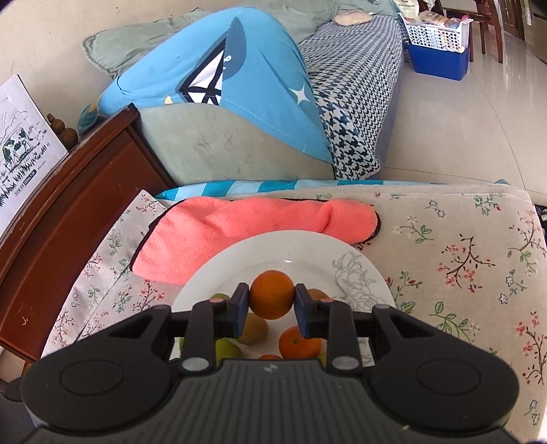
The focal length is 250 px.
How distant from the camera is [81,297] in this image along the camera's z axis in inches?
11.98

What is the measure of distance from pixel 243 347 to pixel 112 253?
0.919ft

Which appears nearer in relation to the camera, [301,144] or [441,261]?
[441,261]

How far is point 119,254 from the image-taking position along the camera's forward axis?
1.133 ft

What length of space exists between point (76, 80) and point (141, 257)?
65.4 cm

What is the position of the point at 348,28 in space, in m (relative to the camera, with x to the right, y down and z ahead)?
(0.378, -0.967, 0.894)

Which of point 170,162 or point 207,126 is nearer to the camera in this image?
point 207,126

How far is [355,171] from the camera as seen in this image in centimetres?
42.8

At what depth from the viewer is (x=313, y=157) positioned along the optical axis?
30.9cm

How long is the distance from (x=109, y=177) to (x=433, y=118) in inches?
44.59

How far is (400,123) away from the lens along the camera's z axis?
0.885 metres

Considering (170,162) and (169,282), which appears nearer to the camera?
(169,282)

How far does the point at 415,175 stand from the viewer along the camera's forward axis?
684mm

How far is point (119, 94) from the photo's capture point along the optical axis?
0.345 metres

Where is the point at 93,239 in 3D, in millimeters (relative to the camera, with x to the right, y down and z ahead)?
(-289, 16, 345)

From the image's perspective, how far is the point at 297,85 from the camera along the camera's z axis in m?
0.247

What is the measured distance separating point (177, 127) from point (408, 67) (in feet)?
5.283
